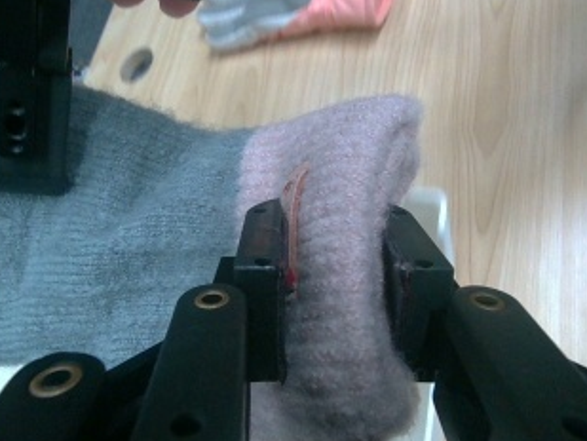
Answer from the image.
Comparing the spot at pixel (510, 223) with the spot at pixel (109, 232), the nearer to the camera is the spot at pixel (109, 232).
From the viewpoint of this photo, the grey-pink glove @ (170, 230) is 13.2 centimetres away.
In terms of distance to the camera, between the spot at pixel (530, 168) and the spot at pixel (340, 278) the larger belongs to the spot at pixel (530, 168).
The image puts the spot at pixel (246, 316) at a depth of 6.8 centimetres.
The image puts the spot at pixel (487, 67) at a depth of 32.3 centimetres.
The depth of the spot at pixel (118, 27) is 53.8 centimetres.
